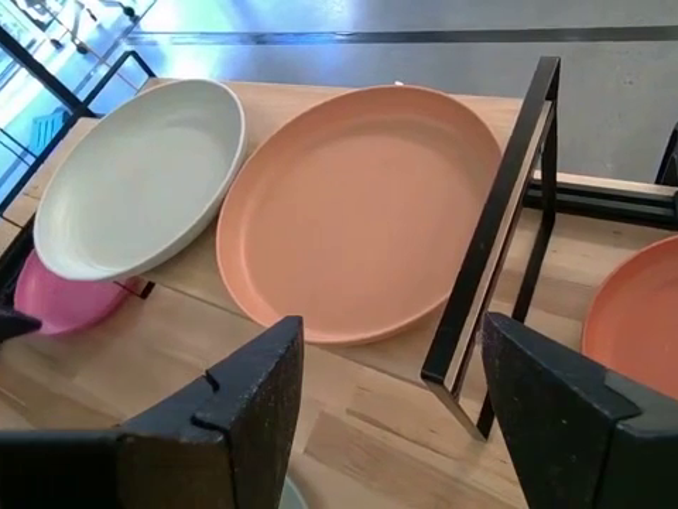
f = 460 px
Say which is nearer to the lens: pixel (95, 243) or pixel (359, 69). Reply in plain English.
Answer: Between pixel (359, 69) and pixel (95, 243), the nearer to the camera turns out to be pixel (95, 243).
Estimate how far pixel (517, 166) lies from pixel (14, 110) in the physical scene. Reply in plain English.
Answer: The straight-line distance between pixel (14, 110) and pixel (517, 166) is 11.5 ft.
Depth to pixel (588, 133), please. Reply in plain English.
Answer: Pixel (588, 133) lies at roughly 4.7 ft from the camera.
